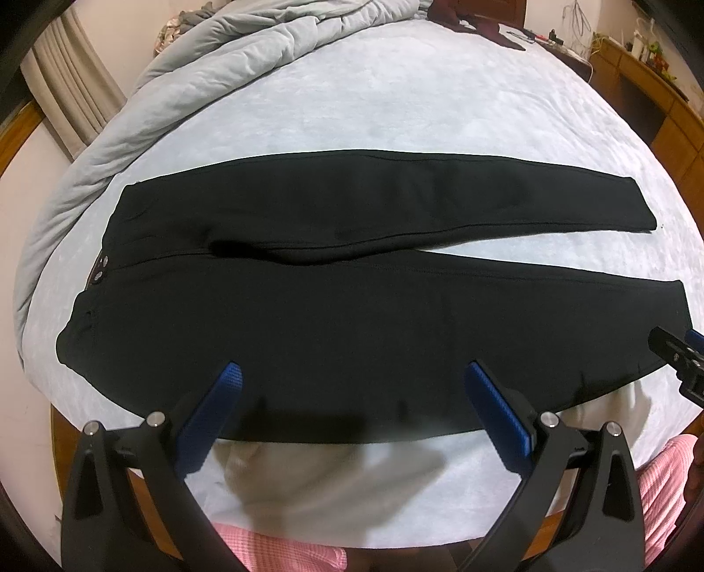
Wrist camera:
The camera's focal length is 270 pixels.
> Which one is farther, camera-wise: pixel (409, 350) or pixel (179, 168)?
pixel (179, 168)
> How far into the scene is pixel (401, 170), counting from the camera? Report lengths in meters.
about 0.296 meters
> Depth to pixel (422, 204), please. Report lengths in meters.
about 0.276 meters
